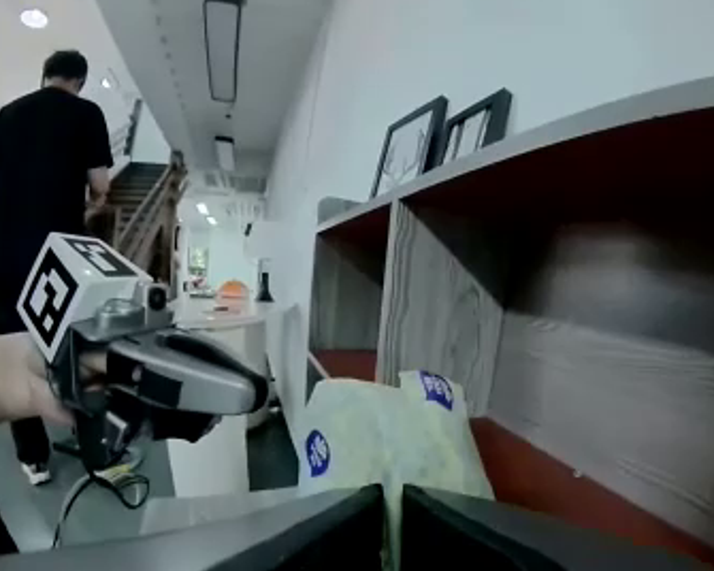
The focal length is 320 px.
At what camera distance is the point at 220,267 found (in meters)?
4.106

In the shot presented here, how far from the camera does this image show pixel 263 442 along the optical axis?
4.989 ft

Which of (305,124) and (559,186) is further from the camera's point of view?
(305,124)

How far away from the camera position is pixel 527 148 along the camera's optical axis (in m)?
0.136

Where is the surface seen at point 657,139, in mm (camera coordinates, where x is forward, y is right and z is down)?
(90, 111, -61)

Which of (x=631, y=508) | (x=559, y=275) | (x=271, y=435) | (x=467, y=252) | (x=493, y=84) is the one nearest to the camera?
(x=631, y=508)

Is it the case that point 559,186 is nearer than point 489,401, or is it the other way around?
point 559,186

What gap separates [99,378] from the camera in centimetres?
19.7

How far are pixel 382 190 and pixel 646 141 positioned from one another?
0.462m

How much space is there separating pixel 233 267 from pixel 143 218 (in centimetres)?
133.3

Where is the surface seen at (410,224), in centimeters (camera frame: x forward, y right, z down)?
(26.5, 4.3, -5.1)

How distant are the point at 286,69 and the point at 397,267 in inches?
107.23

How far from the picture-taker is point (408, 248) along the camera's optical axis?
26.6 cm

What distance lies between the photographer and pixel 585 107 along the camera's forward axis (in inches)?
9.02

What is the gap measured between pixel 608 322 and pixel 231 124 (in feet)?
12.717

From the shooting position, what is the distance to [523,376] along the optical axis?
0.272m

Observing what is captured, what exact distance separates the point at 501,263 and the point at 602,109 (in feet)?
0.693

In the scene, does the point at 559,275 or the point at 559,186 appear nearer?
the point at 559,186

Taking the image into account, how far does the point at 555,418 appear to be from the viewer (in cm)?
22.9

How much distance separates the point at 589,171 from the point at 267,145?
407.5 cm

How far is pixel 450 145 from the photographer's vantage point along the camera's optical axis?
401 millimetres

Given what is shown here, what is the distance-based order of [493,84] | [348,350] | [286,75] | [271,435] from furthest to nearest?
[286,75], [271,435], [348,350], [493,84]

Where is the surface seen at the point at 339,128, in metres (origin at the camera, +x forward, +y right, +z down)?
(1.007, -0.060, -0.500)
